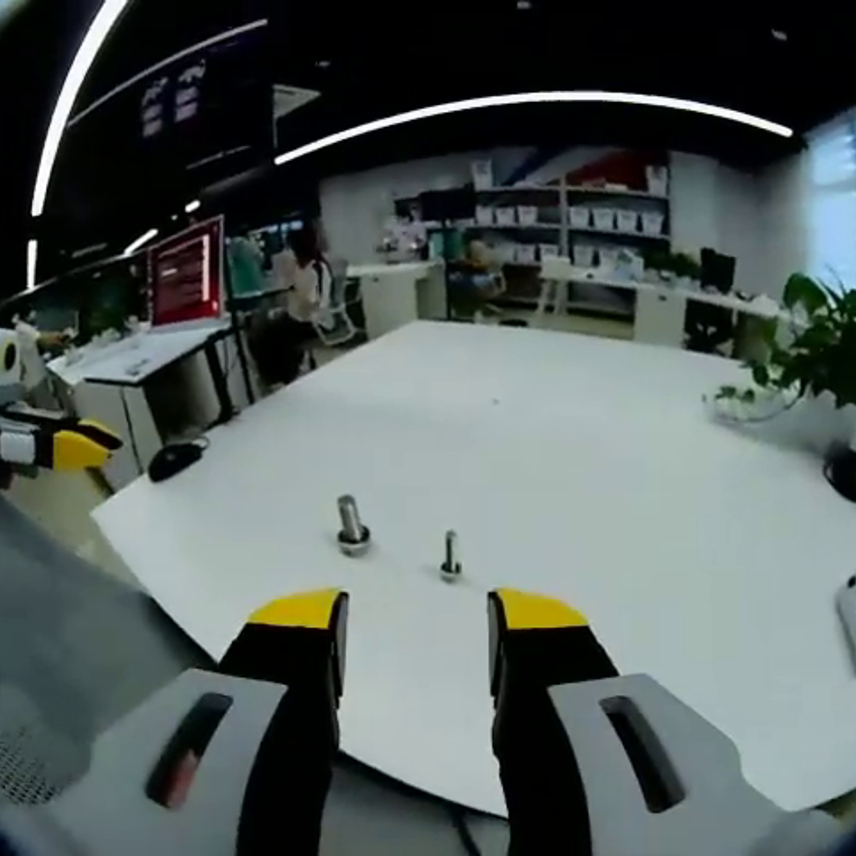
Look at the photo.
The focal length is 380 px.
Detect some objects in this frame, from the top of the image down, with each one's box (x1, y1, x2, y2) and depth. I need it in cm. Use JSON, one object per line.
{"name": "white storage box", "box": [471, 160, 494, 189], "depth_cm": 478.0}
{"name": "white storage box", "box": [646, 166, 669, 196], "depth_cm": 339.3}
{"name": "white storage box", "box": [592, 207, 615, 230], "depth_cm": 411.8}
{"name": "white storage box", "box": [569, 207, 590, 228], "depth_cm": 430.7}
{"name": "white storage box", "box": [615, 209, 640, 232], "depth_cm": 391.7}
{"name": "white storage box", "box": [640, 212, 663, 235], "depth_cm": 371.6}
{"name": "white storage box", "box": [572, 244, 596, 268], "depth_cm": 449.4}
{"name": "black computer mouse", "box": [148, 442, 203, 483], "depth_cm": 55.9}

